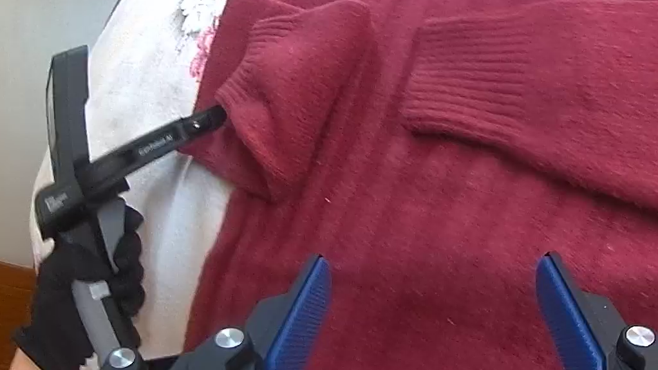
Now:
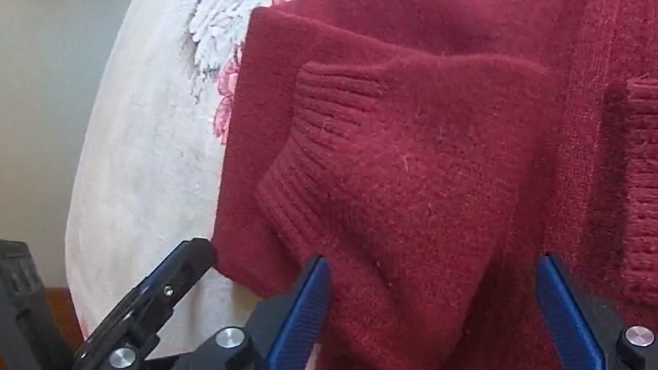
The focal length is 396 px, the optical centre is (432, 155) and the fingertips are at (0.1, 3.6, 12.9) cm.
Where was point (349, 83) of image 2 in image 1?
[278, 24]
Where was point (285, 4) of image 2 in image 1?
out of view
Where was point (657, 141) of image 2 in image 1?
[435, 46]
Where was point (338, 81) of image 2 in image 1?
[272, 24]
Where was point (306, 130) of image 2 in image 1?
[250, 51]
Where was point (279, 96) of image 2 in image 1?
[239, 42]
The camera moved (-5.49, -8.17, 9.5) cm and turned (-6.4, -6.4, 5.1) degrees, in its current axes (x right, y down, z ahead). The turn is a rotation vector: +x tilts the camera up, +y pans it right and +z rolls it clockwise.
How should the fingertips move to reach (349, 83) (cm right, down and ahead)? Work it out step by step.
Same point in image 1: (278, 24)
Lens distortion: too large to triangulate
Depth ≈ 15.3 cm
Right of the camera ≈ -3.3 cm
Down from the camera ≈ -2.9 cm
From the fingertips = (right, down, depth) − fingertips = (-3.3, -2.9, 15.3) − (0.1, 3.6, 12.9) = (-3.4, -6.5, 2.4) cm
Would the fingertips close on that exact spot? no
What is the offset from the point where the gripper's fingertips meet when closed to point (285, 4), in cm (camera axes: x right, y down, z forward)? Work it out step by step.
Same point in image 1: out of view, so can't triangulate
Depth ≈ 21.9 cm
Right of the camera ≈ -9.1 cm
Down from the camera ≈ -9.3 cm
From the fingertips = (right, down, depth) − fingertips = (-9.1, -9.3, 21.9) − (0.1, 3.6, 12.9) = (-9.2, -12.9, 9.0) cm
Would the fingertips close on that exact spot? no
